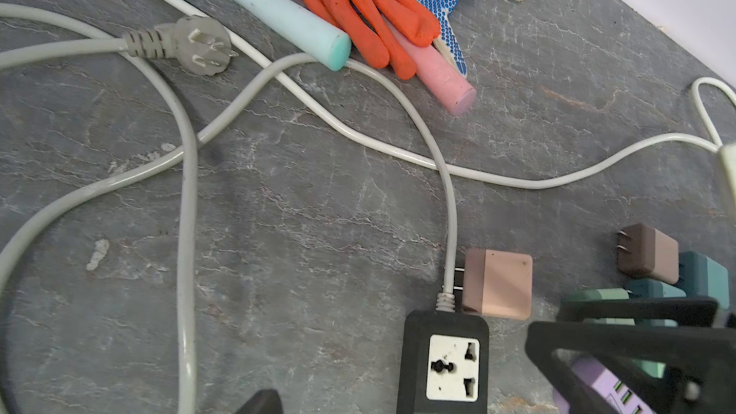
(1) the pink plug at 500,284 how wide
I need it in cm. Reply in plain English.
Solution: My estimate is 4.7cm.
(2) Distance from the black socket strip at 447,409 to the pink plug at 500,284 in cm? Reply in plain English.
Solution: Estimated: 8.0cm.
